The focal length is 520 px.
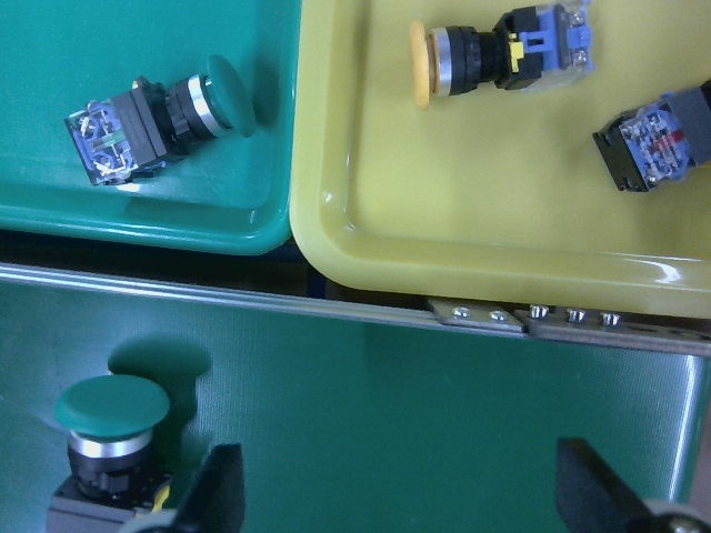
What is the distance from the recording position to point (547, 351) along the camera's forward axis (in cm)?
19.9

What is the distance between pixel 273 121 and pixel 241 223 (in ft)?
0.177

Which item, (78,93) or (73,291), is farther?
(78,93)

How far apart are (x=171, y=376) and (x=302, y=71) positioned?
0.140 meters

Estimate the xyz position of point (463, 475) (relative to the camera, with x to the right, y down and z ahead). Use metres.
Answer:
(0.042, 0.084, 0.207)

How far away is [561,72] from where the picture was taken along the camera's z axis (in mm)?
218

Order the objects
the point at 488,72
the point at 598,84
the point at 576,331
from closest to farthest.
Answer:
the point at 576,331
the point at 488,72
the point at 598,84

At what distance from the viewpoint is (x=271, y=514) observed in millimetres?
212

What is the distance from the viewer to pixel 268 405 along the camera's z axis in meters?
0.206

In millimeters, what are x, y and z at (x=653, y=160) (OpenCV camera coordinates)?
(130, -47, 226)

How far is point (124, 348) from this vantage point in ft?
0.671

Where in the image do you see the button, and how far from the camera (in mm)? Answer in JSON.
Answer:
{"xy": [112, 445], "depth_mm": 193}

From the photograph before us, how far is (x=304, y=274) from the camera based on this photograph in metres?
0.267

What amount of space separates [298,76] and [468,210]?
10.4cm

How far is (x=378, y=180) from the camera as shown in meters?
0.258

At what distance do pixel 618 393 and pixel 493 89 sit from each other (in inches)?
5.87

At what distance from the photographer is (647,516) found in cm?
10.9
